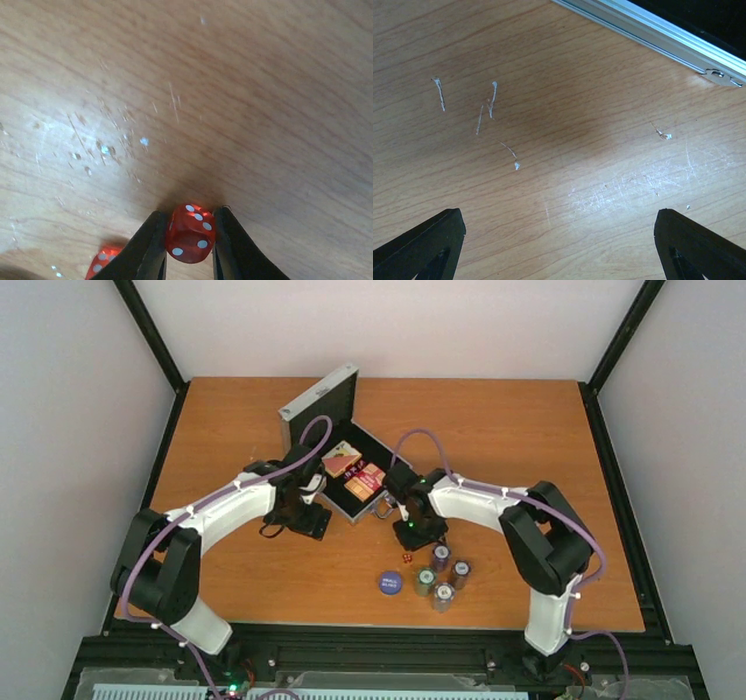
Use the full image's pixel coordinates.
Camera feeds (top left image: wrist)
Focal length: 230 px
**Width across the red die at x=190, y=233, please. Tell me briefly.**
Approximately 0.7 inches.

**From where this photo was taken, how far away is the red die at x=190, y=233? Tell me briefly.**
Roughly 3.3 inches.

